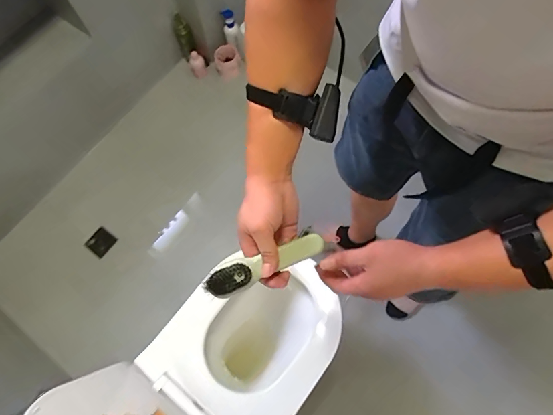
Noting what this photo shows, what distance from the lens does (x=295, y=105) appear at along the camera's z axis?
47.8 centimetres

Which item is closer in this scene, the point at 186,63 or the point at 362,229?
the point at 362,229

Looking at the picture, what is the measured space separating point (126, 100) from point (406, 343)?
1.73m

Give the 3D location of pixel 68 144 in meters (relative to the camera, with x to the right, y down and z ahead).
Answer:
(-0.946, -0.288, 1.744)

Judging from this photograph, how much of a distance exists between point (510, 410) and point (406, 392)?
352mm

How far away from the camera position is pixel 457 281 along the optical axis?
1.404 feet

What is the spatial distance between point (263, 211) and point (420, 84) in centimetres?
25.6

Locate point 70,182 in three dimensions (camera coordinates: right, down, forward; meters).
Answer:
(-0.868, -0.106, 1.615)

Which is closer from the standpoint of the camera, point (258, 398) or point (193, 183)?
point (258, 398)

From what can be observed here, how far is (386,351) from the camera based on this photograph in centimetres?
161.7

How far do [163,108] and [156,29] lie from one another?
0.39m

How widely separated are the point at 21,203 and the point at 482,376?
2020mm

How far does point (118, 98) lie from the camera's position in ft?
6.10

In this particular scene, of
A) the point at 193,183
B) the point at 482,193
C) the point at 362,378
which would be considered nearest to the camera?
the point at 482,193

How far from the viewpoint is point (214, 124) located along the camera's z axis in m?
1.83

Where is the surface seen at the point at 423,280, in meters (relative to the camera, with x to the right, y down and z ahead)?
(0.171, 0.085, 0.444)

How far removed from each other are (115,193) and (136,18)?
0.75 meters

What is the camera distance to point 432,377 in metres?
1.51

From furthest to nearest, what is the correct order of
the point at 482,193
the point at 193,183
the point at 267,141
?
1. the point at 193,183
2. the point at 482,193
3. the point at 267,141

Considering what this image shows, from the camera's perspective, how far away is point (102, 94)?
176.2 cm

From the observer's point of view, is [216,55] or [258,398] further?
[216,55]

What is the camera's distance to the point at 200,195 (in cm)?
179.9

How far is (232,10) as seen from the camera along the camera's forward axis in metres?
1.64
